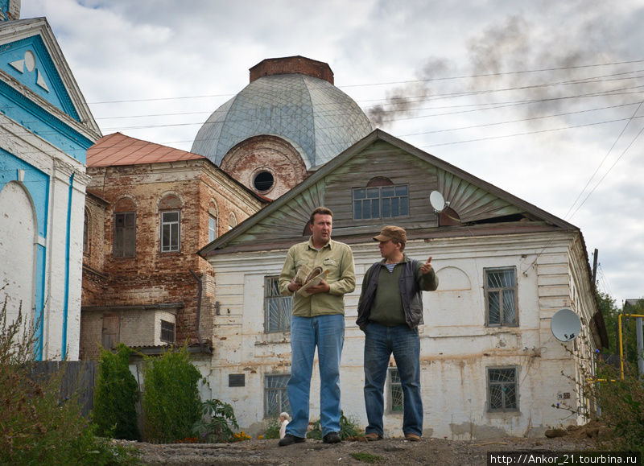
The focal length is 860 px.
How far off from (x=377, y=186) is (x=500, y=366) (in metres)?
5.27

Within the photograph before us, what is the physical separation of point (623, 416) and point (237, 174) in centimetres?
2914

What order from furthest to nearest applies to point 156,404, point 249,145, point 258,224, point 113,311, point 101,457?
1. point 249,145
2. point 113,311
3. point 258,224
4. point 156,404
5. point 101,457

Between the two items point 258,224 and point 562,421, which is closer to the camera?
point 562,421

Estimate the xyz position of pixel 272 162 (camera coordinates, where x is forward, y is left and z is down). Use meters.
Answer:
(35.34, 2.03, -2.88)

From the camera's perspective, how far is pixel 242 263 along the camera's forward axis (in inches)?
802

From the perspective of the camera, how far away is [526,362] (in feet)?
58.9

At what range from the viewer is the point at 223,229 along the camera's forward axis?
30.8 m

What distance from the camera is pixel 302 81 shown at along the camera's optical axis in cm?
3809

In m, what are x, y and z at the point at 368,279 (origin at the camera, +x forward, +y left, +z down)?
(8.75, -0.47, 0.47)

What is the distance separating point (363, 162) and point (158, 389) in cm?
736

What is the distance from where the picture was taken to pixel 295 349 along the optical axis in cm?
830

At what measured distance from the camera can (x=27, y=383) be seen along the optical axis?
759 cm

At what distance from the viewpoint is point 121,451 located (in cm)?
760

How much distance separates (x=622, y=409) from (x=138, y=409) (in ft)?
44.2

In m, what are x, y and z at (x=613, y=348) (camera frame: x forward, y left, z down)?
(45.22, -15.33, 6.05)

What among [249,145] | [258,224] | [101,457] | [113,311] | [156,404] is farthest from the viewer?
[249,145]

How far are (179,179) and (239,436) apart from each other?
13241 millimetres

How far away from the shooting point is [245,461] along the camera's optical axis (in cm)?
745

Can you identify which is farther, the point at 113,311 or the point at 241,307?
the point at 113,311

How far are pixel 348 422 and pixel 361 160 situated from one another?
662 cm

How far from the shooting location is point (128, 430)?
17719 mm

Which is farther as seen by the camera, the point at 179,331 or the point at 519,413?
the point at 179,331
